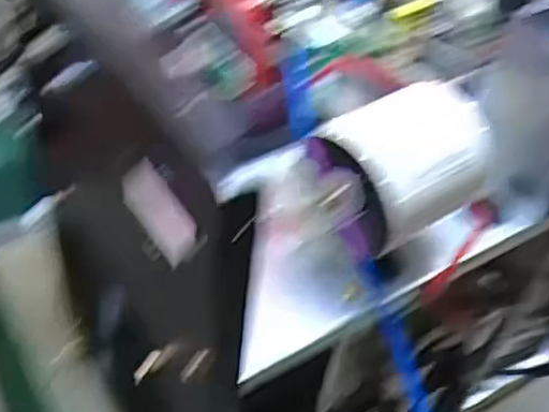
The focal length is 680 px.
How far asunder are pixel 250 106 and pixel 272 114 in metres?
0.02

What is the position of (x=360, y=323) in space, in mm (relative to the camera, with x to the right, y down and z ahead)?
(49, 68, 399)

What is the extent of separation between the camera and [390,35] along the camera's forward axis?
54.0cm

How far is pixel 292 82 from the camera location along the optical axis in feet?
1.64

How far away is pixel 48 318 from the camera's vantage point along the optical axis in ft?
2.38

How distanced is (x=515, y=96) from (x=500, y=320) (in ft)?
0.67

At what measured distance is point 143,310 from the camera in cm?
53.1

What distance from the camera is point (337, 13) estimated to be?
0.56 m

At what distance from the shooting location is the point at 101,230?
517mm

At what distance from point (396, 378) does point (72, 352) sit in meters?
0.33

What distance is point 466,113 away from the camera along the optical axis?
1.382 feet

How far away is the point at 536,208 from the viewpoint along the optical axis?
0.45 metres

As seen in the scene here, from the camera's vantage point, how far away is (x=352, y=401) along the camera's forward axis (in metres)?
0.59

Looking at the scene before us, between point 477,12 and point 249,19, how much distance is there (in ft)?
0.67

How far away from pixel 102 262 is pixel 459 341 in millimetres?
304

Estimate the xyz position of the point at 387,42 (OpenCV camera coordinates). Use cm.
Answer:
(8.5, -12.5, 53.9)

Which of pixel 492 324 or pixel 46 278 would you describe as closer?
pixel 492 324

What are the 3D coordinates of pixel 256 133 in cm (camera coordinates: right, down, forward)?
(-1.4, -5.2, 49.8)
